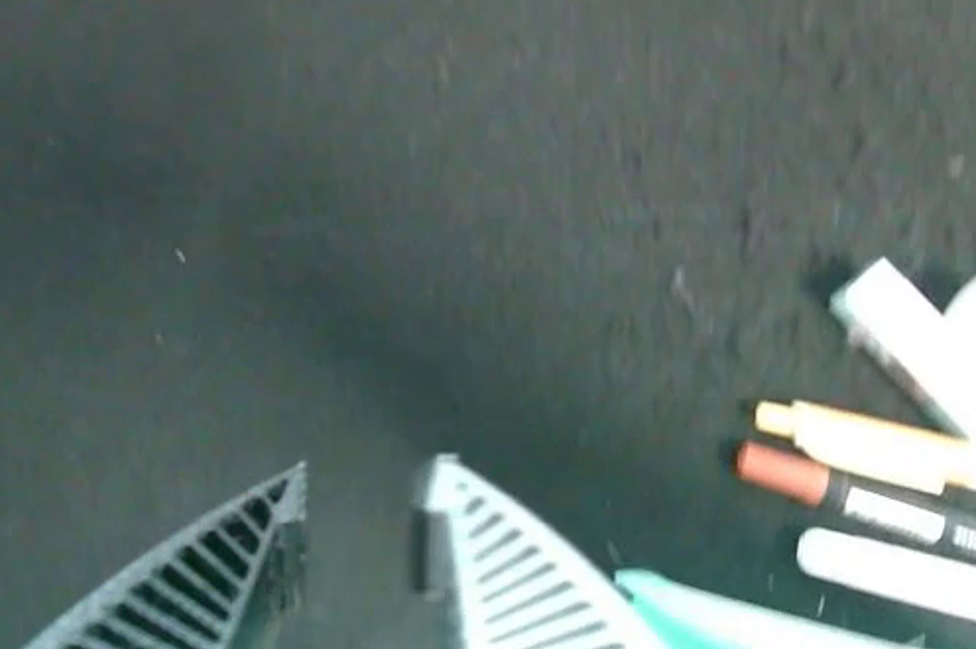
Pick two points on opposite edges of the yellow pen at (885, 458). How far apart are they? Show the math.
Real size ~ 1.8 cm
Opposite edges: (880, 480), (894, 422)
Apparent size = sqrt((894 - 880)**2 + (480 - 422)**2) = 60 px
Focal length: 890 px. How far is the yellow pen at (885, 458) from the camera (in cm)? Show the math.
Depth = focal length * real size / apparent size = 890 * 1.8 / 60 = 26.7 cm
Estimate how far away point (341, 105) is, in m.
0.296
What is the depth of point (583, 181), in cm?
28.9
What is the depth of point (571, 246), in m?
0.288
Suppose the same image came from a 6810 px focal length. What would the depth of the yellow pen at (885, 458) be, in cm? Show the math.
Depth = focal length * real size / apparent size = 6810 * 1.8 / 60 = 204.3 cm
